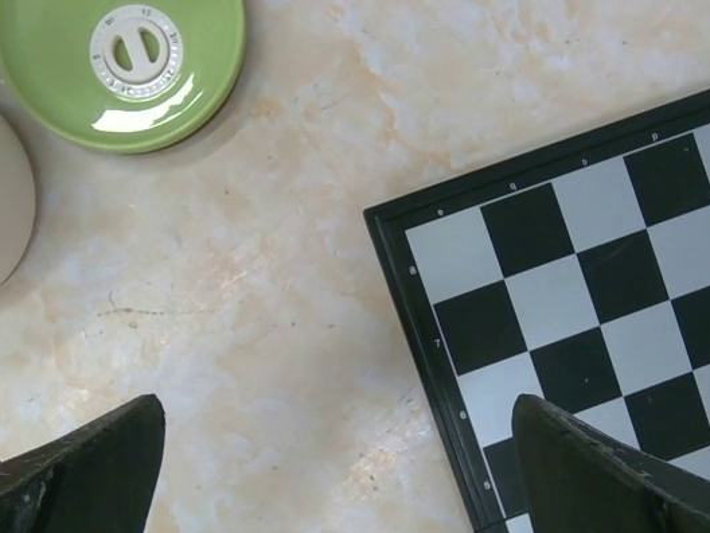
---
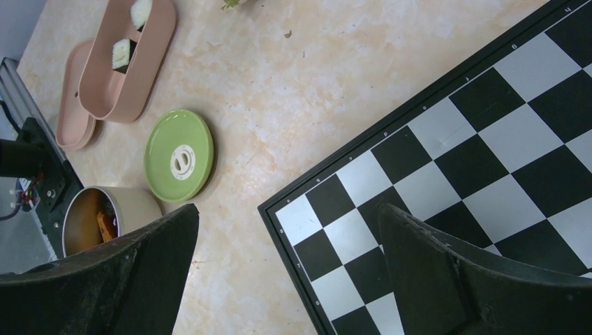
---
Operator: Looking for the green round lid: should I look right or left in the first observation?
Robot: left
